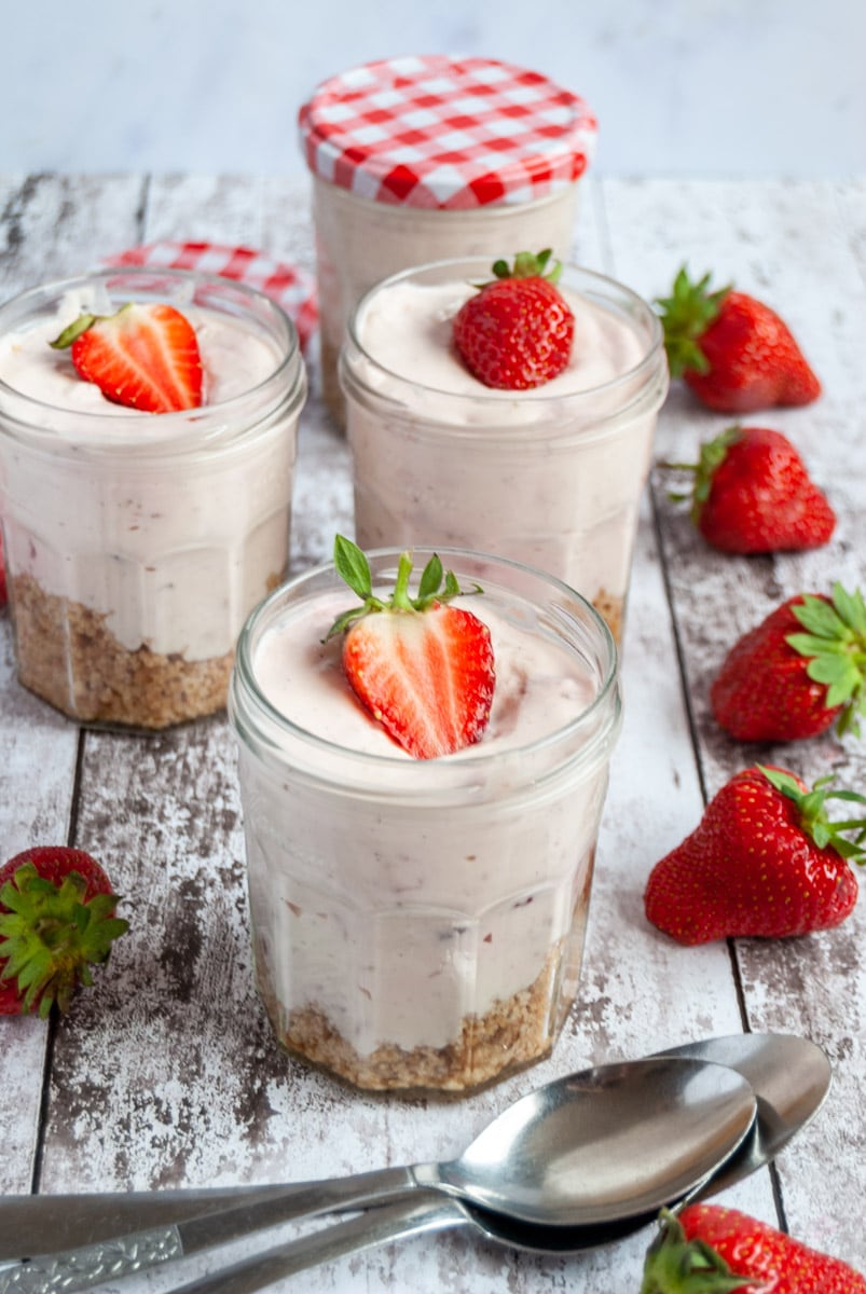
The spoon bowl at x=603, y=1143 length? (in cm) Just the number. 6.4
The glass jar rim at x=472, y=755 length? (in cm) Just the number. 6.9
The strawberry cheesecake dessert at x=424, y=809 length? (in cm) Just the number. 9.9
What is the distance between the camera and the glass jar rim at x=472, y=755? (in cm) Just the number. 45.5
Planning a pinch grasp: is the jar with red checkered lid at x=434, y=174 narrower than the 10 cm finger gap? Yep
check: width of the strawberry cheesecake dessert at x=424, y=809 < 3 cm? Nope
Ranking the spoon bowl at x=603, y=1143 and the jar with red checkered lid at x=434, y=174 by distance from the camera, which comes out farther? jar with red checkered lid
